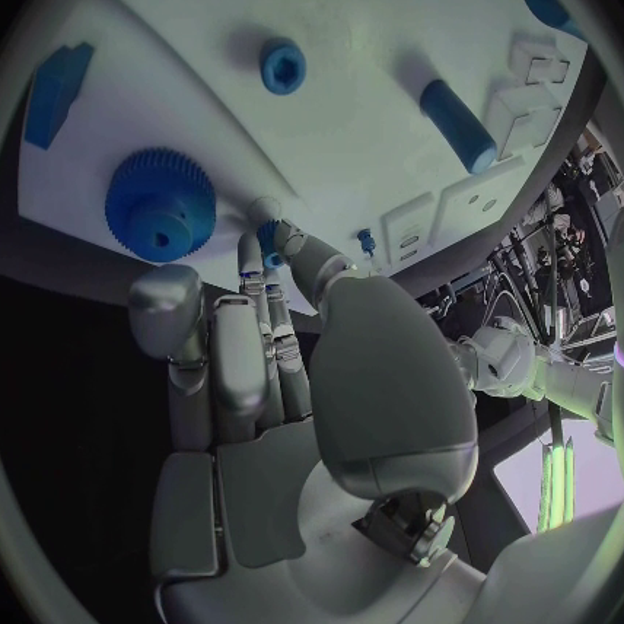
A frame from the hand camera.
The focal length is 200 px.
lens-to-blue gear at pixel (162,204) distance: 7.0 centimetres
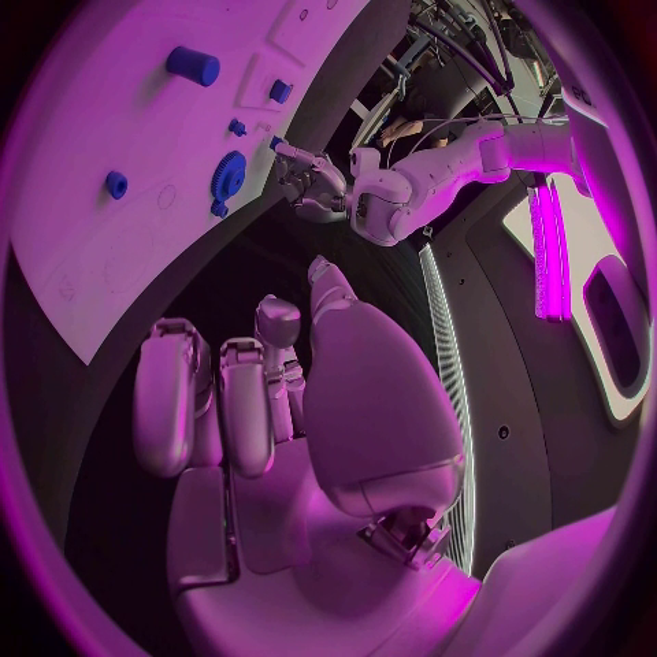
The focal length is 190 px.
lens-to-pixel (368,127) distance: 116.2 centimetres
